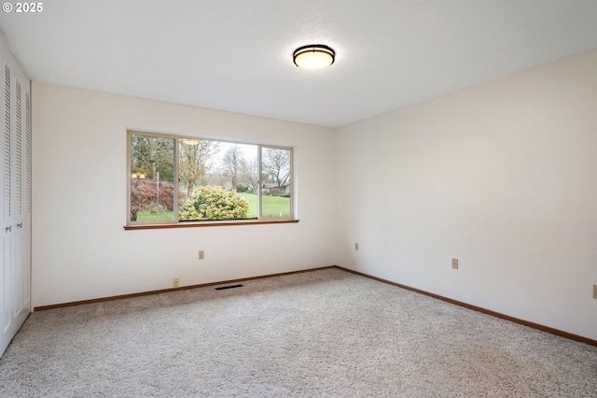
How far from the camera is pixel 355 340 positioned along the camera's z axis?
2414 millimetres

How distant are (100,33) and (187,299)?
2.68 metres

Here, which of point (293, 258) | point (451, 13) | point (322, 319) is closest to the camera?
point (451, 13)

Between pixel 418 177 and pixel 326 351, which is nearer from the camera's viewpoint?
pixel 326 351

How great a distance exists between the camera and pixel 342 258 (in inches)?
194

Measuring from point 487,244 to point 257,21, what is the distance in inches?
116

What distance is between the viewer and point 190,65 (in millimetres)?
2676

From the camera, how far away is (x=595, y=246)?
2.37 metres

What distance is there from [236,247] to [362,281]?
1.84 meters

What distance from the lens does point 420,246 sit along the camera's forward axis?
3688 mm

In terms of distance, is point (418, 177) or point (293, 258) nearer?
point (418, 177)

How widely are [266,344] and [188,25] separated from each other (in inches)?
95.9

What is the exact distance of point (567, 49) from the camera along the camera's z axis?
2.36 m

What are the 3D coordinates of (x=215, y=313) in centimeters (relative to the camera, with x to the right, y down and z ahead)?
(-85, 116, 299)

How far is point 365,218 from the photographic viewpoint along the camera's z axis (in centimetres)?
450

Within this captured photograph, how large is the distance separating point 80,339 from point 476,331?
11.0 feet

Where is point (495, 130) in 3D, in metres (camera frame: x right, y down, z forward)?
(1.98, -0.69, 2.96)

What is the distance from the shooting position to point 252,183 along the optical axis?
4516 millimetres

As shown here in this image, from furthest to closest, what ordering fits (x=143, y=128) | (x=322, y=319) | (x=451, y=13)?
1. (x=143, y=128)
2. (x=322, y=319)
3. (x=451, y=13)

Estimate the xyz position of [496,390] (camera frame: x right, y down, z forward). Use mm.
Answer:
(1199, 1154, 1785)

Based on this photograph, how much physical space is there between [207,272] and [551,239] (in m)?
3.75

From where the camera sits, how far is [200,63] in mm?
2643
